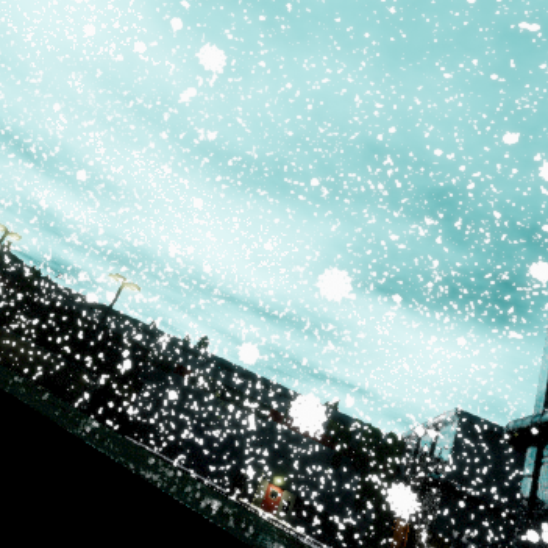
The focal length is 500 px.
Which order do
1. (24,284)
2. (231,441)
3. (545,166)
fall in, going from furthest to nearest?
(24,284) > (231,441) > (545,166)

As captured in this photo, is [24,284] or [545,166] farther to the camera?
[24,284]

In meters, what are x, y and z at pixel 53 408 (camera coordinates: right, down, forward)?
(-2.19, 1.29, 4.94)

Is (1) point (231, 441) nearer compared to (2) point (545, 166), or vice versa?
(2) point (545, 166)

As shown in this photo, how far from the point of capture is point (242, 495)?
2038 inches

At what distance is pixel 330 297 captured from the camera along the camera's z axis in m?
2.50

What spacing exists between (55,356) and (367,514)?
103ft

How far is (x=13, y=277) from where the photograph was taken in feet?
181

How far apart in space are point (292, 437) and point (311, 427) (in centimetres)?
5374

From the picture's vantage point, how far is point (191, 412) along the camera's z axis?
54.3 metres

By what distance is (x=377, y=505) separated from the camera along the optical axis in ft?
167

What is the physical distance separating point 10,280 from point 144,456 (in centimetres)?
5778

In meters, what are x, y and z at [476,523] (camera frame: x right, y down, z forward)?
(17.03, 21.07, 51.06)

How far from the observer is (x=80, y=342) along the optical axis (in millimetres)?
45843

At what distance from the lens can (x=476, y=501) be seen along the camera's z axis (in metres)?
50.3

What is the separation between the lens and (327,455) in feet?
173

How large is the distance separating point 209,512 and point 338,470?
2031 inches

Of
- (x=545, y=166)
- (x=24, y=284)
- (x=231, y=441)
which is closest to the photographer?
(x=545, y=166)

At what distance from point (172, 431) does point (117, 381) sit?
1149 cm

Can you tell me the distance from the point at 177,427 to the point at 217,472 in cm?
579

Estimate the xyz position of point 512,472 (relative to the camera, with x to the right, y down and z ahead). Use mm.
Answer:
(20854, 17121, 52318)

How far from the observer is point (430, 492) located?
58522 millimetres
